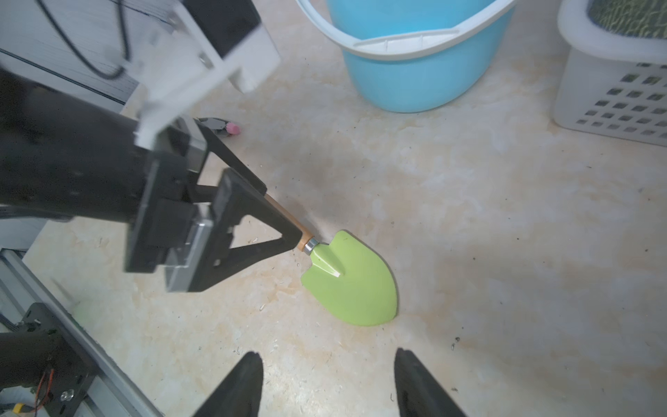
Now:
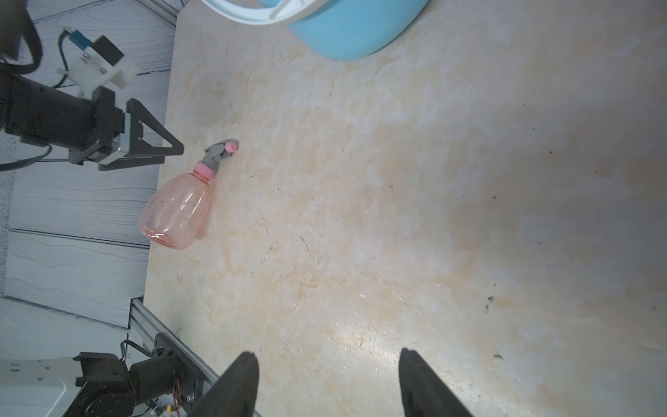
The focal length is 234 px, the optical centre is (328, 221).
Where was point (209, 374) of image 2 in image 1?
[109, 368]
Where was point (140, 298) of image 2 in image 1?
[18, 251]
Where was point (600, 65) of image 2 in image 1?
[554, 193]
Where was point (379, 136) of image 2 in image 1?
[392, 178]
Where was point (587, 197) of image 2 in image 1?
[535, 277]
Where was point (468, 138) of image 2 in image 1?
[463, 207]
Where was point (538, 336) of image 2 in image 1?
[488, 376]
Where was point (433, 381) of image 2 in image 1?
on the gripper
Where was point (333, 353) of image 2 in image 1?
[294, 366]
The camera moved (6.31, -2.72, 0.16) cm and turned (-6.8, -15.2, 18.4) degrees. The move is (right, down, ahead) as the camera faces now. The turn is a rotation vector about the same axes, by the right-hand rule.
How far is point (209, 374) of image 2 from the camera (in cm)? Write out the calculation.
In image 1: (109, 368)
Lens distortion: small, but non-square pixels can throw off triangulation
Estimated depth ≈ 37.5 cm
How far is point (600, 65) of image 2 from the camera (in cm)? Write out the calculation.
In image 1: (554, 193)
Lens distortion: small, but non-square pixels can throw off triangulation
Estimated depth ≈ 14.2 cm
